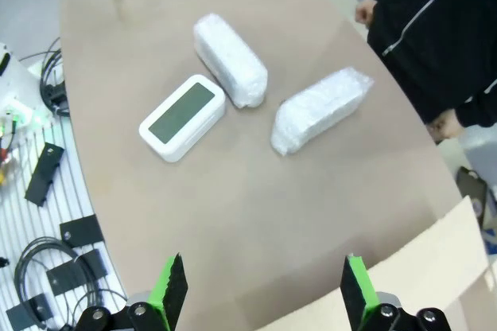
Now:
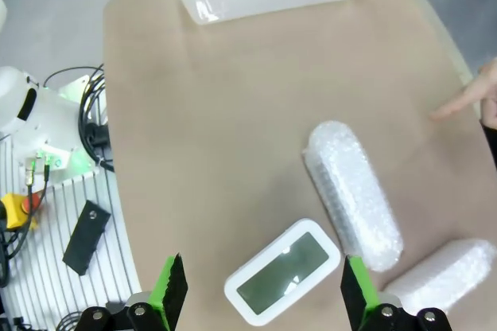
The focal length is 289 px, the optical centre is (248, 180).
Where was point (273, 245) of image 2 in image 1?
[174, 94]
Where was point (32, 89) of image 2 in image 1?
[7, 53]
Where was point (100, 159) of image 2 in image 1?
[56, 108]
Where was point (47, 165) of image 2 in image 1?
[14, 121]
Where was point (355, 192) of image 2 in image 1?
[223, 45]
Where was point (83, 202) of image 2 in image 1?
[42, 146]
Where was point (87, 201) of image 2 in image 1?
[46, 143]
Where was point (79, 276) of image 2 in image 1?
[38, 207]
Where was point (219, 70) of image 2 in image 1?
[139, 18]
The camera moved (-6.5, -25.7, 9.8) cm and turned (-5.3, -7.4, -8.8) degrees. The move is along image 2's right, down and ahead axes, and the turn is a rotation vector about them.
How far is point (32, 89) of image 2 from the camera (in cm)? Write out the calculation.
Same point in image 1: (7, 53)
Lens distortion: too large to triangulate
Depth ~ 38.2 cm
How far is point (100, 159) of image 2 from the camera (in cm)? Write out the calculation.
Same point in image 1: (56, 108)
Lens distortion: too large to triangulate
Depth ~ 53.1 cm
